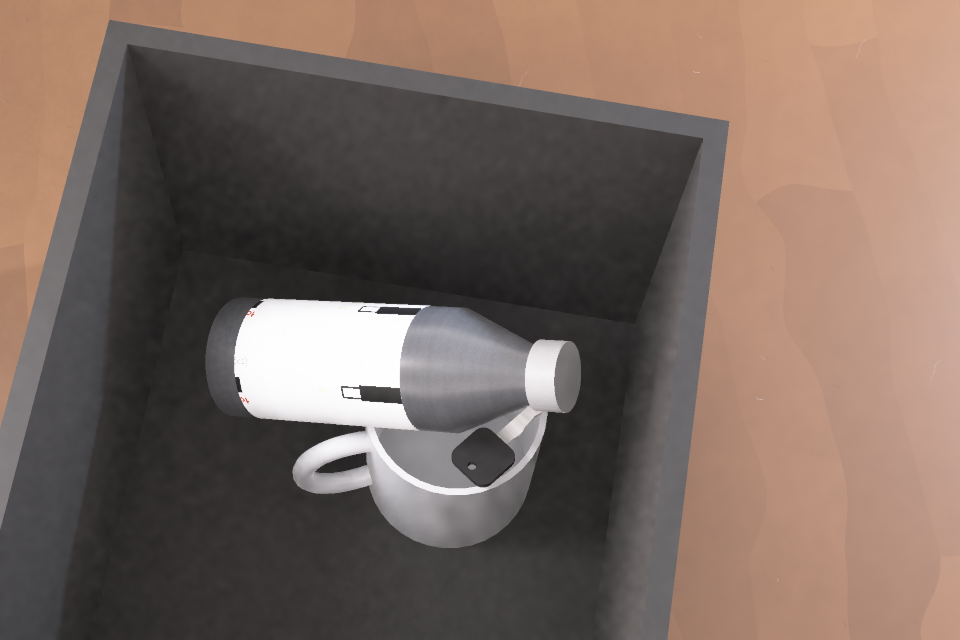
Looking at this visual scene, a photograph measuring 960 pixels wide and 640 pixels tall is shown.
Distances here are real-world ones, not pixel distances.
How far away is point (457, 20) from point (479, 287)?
170 millimetres

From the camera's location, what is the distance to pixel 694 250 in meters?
0.71

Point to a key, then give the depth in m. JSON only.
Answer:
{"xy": [490, 450], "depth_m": 0.796}

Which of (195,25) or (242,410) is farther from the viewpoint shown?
(195,25)

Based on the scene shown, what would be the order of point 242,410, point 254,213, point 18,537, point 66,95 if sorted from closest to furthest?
point 18,537
point 242,410
point 254,213
point 66,95

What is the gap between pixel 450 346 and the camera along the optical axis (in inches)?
29.15

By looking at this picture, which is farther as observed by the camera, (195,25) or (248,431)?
(195,25)

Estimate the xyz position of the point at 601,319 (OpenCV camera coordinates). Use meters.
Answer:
(0.064, 0.000, 0.935)

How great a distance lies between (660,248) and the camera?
0.84 meters

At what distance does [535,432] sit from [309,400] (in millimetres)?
123

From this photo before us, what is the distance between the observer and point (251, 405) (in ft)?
2.58

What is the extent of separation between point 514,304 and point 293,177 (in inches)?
6.27

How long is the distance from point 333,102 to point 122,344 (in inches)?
6.36

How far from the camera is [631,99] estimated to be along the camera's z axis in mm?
986

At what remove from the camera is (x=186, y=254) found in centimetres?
93.7

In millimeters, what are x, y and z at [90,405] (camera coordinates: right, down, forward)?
(-170, 37, 778)

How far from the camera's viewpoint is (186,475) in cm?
89.4

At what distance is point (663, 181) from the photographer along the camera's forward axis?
77.5 centimetres
